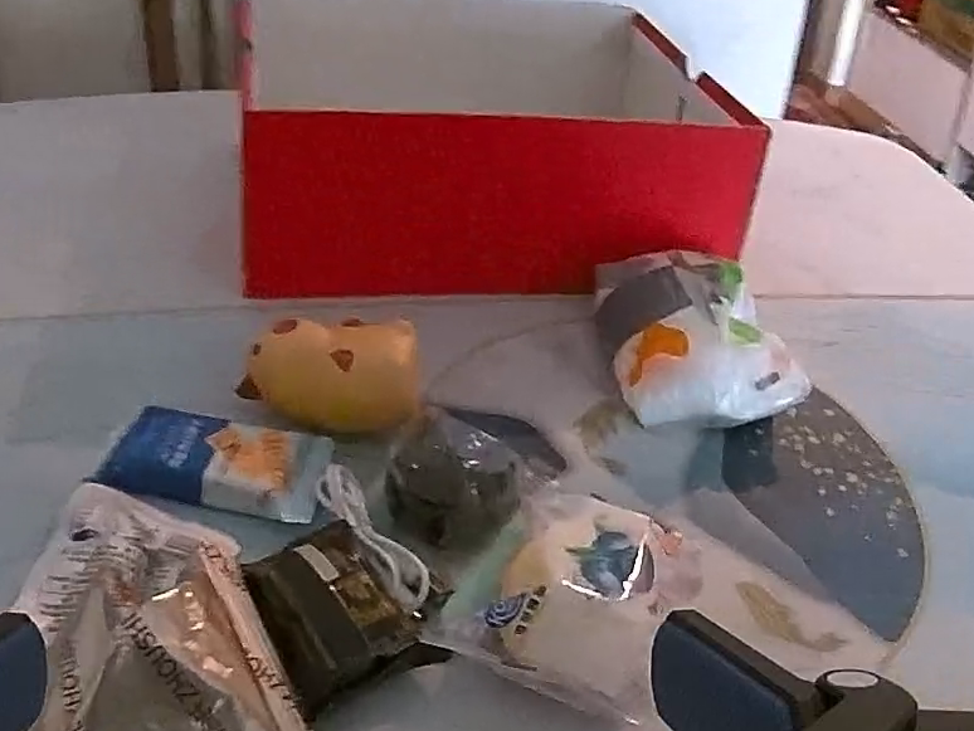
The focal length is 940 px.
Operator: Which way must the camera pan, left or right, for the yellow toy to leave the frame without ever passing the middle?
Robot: right
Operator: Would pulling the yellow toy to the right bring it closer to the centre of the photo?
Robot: yes
